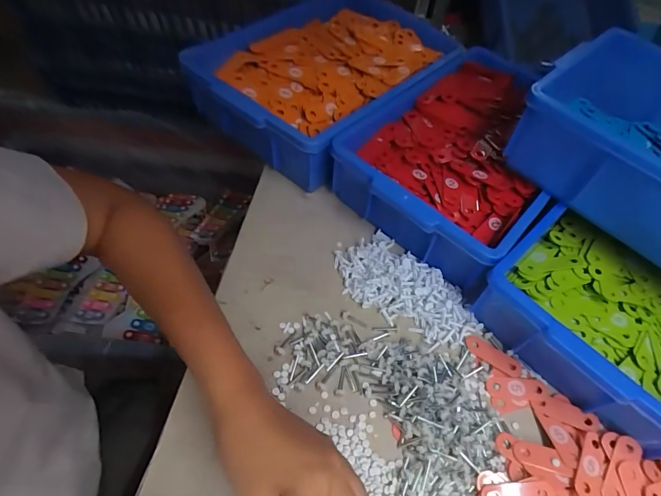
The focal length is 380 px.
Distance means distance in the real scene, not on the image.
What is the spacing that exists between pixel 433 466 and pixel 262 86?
1.725 feet

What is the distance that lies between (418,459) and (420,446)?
0.01 m

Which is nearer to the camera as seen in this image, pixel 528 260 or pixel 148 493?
pixel 148 493

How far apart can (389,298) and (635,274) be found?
302 millimetres

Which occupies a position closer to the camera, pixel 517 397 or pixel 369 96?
pixel 517 397

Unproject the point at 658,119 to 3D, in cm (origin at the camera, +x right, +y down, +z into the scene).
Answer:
(44.6, -17.4, 49.3)

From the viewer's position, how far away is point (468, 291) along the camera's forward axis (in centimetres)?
44.6

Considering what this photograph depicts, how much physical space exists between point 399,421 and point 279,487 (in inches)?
6.28

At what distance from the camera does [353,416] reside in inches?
14.66

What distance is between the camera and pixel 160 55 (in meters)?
1.00

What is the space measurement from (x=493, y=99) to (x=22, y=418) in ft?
2.04

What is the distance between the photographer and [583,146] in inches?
14.31

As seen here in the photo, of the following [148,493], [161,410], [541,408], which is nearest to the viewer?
[148,493]

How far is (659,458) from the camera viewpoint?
1.091 ft

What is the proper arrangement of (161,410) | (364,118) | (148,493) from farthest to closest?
(364,118), (161,410), (148,493)

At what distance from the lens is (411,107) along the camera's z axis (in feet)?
1.78

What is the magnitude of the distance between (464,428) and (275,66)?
1.746 ft

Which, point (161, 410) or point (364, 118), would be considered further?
point (364, 118)

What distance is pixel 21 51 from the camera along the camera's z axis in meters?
1.10

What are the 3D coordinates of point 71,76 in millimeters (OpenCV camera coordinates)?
(-681, -450, 1108)

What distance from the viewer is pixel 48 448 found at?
31.7 cm

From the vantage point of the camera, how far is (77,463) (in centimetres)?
34.7

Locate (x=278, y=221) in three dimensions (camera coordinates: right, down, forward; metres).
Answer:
(-0.067, -0.033, 0.519)
